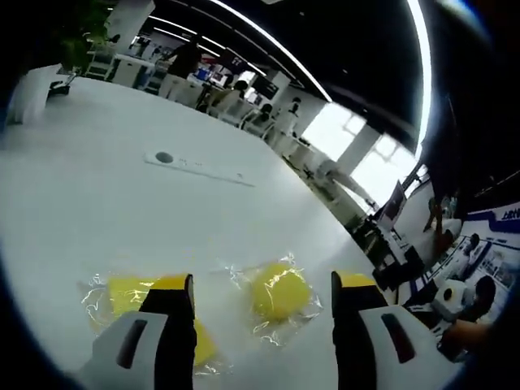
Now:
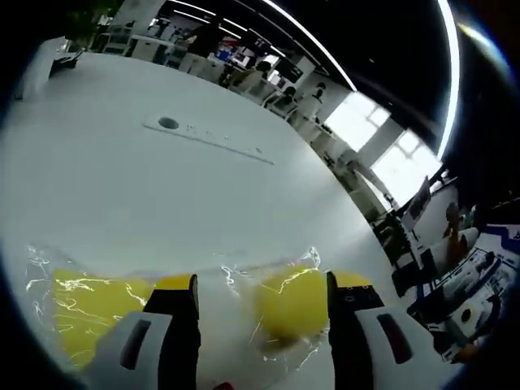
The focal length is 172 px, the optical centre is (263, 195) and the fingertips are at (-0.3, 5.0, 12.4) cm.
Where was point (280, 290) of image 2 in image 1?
[271, 284]
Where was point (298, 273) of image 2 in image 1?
[286, 270]
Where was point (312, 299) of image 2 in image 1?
[297, 290]
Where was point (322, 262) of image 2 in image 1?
[298, 264]
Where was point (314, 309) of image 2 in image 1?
[298, 298]
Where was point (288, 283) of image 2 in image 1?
[277, 279]
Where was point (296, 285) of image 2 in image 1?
[284, 280]
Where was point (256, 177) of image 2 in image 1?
[240, 200]
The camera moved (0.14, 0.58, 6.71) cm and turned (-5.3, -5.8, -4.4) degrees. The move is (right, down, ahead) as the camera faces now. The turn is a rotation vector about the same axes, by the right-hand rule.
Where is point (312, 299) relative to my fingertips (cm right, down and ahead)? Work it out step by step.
Same point in image 1: (297, 290)
Lens distortion: too large to triangulate
Estimated depth ≈ 13.8 cm
Right of the camera ≈ 4.7 cm
Down from the camera ≈ 9.9 cm
From the fingertips = (right, down, depth) - fingertips = (4.7, 9.9, 13.8) - (-0.3, 5.0, 12.4) = (5.0, 4.9, 1.4) cm
Between the fingers? no
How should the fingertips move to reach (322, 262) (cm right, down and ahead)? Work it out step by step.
Same point in image 1: (298, 264)
Lens distortion: too large to triangulate
Estimated depth ≈ 25.2 cm
Right of the camera ≈ 9.5 cm
Down from the camera ≈ 10.9 cm
From the fingertips = (right, down, depth) - fingertips = (9.5, 10.9, 25.2) - (-0.3, 5.0, 12.4) = (9.8, 5.9, 12.8) cm
Between the fingers? no
